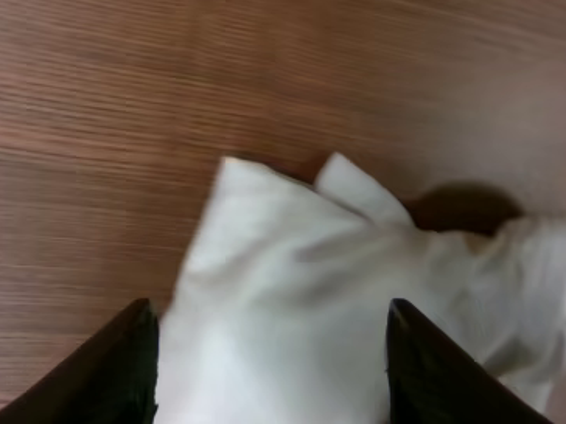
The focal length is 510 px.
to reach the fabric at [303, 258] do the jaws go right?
yes
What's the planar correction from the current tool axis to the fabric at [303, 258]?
right by 1.5 cm; down by 9.0 cm
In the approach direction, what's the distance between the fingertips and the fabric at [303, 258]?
13.2 cm
